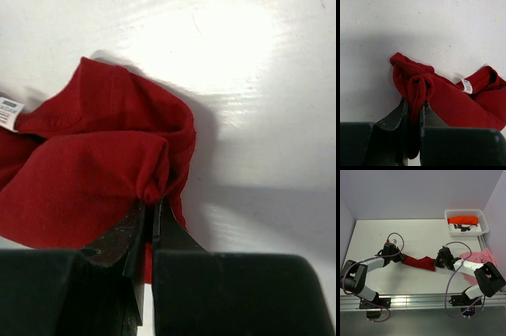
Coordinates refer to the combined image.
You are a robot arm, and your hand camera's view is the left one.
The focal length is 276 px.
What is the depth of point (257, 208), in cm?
14.2
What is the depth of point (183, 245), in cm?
8.0
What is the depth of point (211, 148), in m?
0.14
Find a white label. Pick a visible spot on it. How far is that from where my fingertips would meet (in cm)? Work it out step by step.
Where the fingertips would meet: at (152, 200), depth ≈ 14.9 cm
White label: at (5, 113), depth ≈ 19.3 cm
Forward = object depth - fingertip depth = 19.3 - 14.9 = 4.4 cm
Right of the fingertips ≈ -10.6 cm
Down from the fingertips ≈ -5.6 cm
Total distance = sqrt(forward^2 + right^2 + down^2) = sqrt(4.4^2 + (-10.6)^2 + (-5.6)^2) = 12.8 cm
